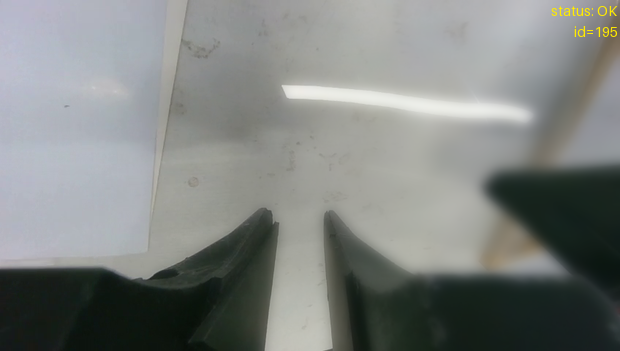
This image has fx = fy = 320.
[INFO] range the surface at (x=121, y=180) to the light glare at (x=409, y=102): 7.2 inches.
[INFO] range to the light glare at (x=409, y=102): 8.4 inches.
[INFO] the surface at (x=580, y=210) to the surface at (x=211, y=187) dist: 8.2 inches.
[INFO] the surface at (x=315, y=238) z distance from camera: 10.0 inches.
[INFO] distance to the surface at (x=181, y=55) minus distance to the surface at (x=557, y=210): -1.0 inches.
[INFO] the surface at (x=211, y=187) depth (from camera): 7.7 inches.
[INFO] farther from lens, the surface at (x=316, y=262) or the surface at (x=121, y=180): The surface at (x=316, y=262).
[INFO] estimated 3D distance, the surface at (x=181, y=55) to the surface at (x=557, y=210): 8.5 inches.
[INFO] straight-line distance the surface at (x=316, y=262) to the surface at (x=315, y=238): 1.2 inches.
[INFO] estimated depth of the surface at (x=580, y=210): 6.6 inches.
